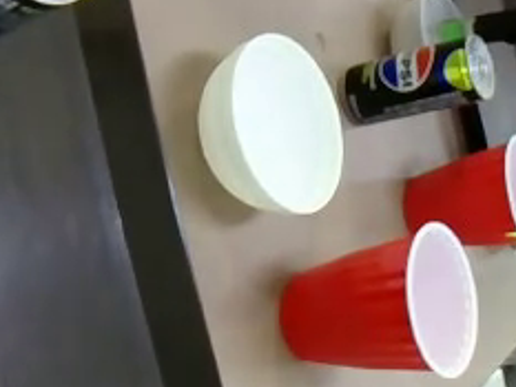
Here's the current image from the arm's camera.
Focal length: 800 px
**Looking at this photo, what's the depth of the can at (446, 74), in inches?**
23.3in.

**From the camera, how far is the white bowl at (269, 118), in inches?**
18.6in.

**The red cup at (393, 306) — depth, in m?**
0.456m.

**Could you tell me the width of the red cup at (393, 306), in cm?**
7.4cm.

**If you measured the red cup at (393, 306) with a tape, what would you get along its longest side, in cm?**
12.9cm.

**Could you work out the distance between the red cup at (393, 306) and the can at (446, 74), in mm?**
211mm.

